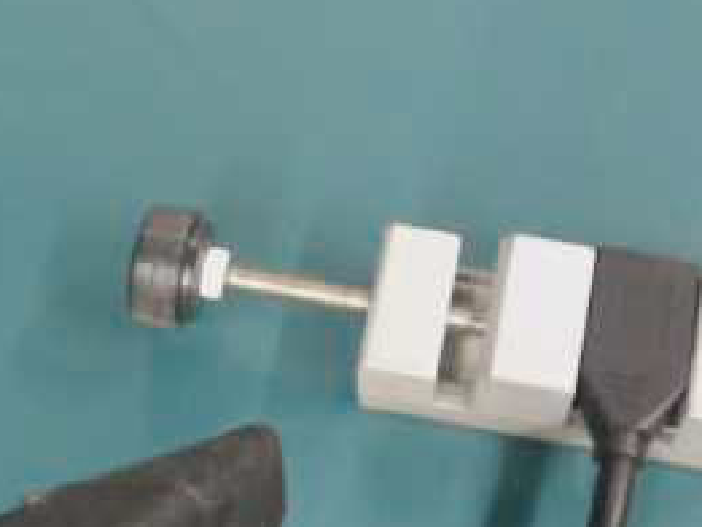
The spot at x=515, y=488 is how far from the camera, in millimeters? It's 277 millimeters away.
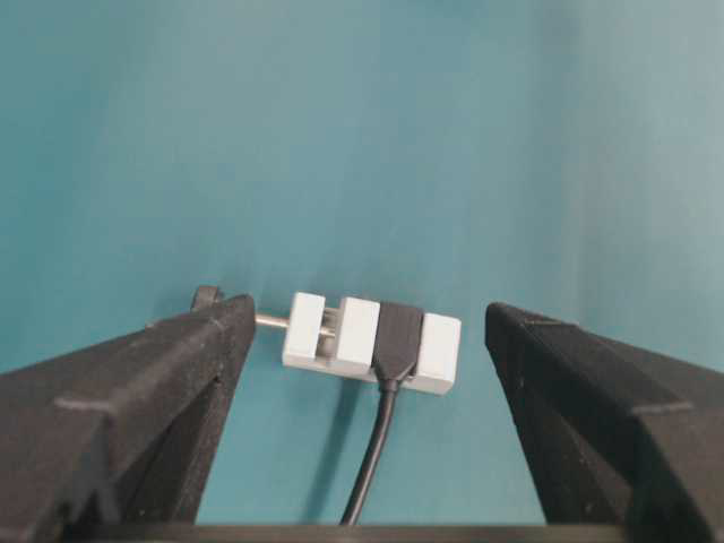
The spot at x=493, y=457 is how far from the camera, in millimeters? It's 285 millimeters away.
